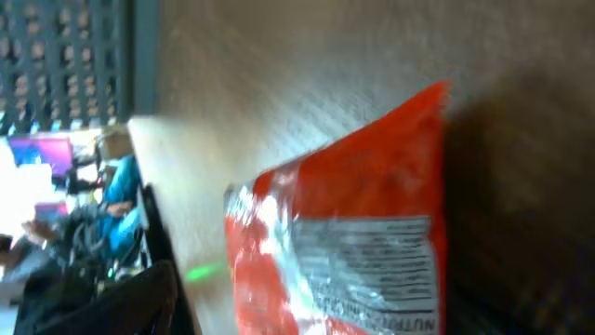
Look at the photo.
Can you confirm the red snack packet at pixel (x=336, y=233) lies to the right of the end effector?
yes
